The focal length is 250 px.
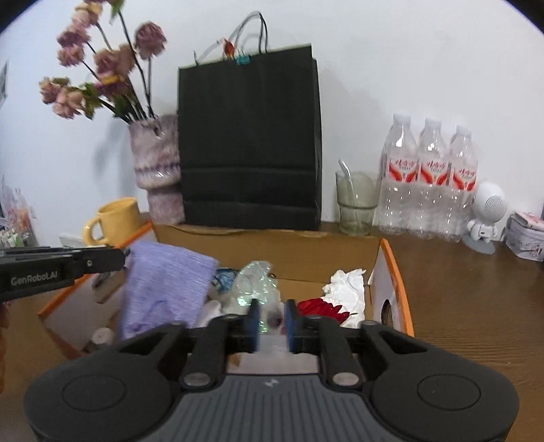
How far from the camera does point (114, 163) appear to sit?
63.2 centimetres

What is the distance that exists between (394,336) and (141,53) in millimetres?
502

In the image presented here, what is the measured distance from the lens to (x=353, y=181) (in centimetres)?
43.7

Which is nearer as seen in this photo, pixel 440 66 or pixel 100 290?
pixel 100 290

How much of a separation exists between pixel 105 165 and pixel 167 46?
42.2 cm

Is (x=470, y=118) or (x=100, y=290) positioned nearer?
(x=100, y=290)

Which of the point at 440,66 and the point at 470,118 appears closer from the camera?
the point at 440,66

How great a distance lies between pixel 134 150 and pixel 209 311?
16.17 inches

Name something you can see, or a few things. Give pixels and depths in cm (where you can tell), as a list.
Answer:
- orange cardboard box (394,268): 22.3 cm
- glass (354,201)
- purple cloth pouch (166,292): 19.7 cm
- small clear packet (272,320)
- red flower (323,310)

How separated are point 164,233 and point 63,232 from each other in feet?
3.299

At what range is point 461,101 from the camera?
1.058 ft

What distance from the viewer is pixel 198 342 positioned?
74mm

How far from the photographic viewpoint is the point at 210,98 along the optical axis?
1.218 feet

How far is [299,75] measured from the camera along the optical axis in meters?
0.310

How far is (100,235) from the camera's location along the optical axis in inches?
18.92

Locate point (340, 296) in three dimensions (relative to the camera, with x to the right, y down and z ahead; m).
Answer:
(0.070, 0.053, 0.251)

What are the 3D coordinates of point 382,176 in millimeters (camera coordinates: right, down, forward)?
(198, -124, 417)

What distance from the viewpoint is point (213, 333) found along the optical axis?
0.266 ft
